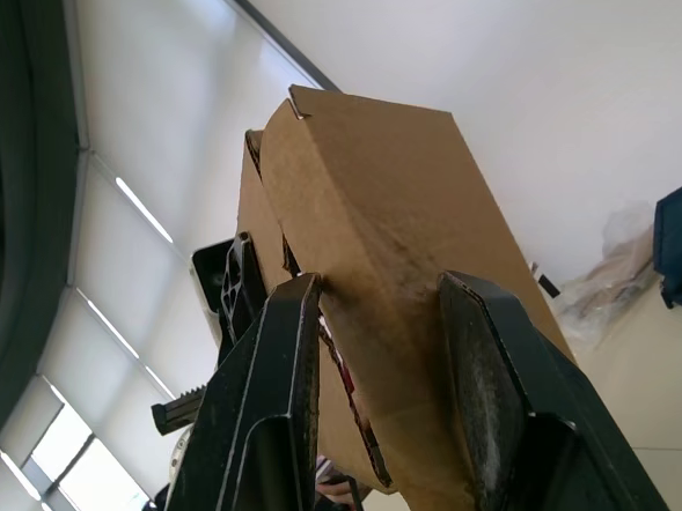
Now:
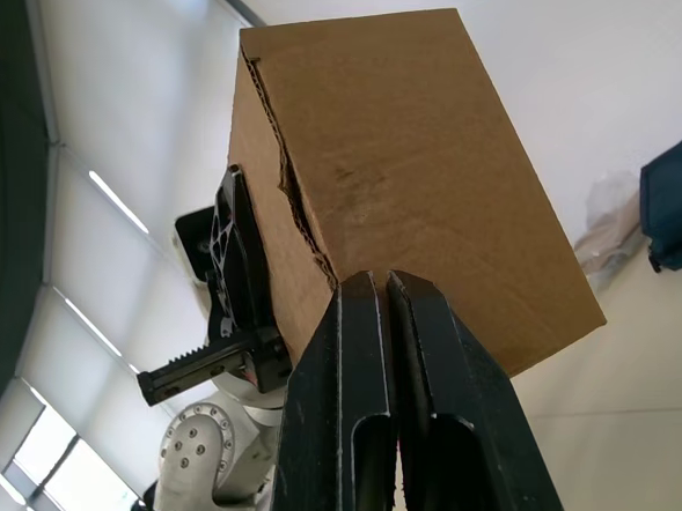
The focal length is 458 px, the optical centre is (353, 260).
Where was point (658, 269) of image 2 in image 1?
[670, 305]
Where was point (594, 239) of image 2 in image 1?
[608, 270]
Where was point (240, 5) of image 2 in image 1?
[266, 23]
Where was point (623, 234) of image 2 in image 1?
[637, 266]
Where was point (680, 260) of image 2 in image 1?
out of view
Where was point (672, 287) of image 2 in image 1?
out of view
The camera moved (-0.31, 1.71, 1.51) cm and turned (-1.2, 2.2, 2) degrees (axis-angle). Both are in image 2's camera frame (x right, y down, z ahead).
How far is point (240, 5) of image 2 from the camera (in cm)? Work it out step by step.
In image 1: (266, 23)
Lens distortion: small
Corrected for the turn = (266, 23) rotated by (1.2, -2.2, -2) degrees = (238, 12)
Parallax in y = 12 - 5 = 7 px, too small to triangulate
Depth ~ 103.4 cm
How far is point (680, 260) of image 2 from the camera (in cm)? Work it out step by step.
In image 1: out of view, so can't triangulate
Depth ~ 43.7 cm
